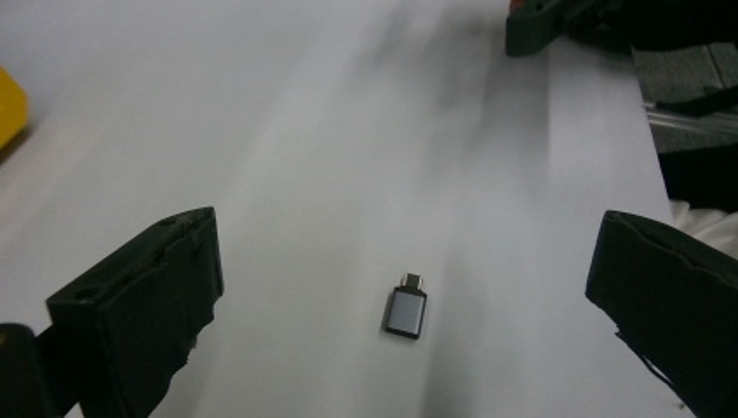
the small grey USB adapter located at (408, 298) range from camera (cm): 16
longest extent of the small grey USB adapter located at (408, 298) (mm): 27
